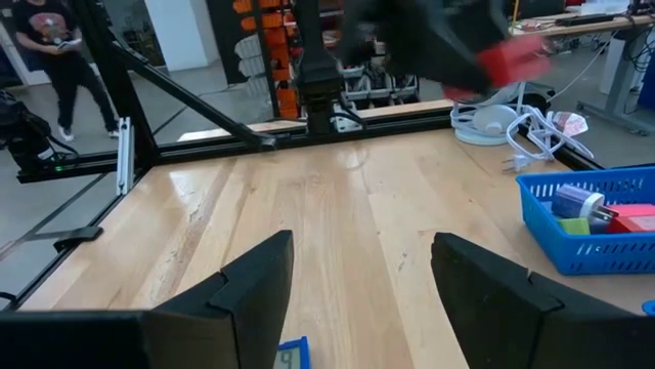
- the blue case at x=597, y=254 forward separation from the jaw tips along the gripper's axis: 6.3 inches
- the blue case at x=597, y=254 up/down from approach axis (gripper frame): 4.2 inches down
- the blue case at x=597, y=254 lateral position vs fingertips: 9.1 inches to the right
